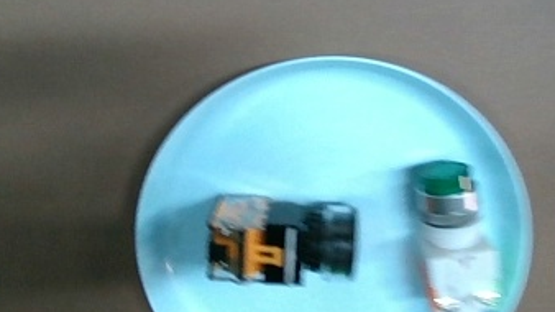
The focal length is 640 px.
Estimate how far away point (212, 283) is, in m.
0.32
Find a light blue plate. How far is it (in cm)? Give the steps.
Location: (332, 128)
Edges: (137, 237), (531, 237)
Span in pixels = 531 - 137 = 394 px
Real span ≈ 18.6 cm
Depth = focal length × real span / span in pixels = 640 × 18.6 / 394 = 30.2 cm
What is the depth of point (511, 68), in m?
0.30
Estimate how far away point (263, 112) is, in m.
0.30
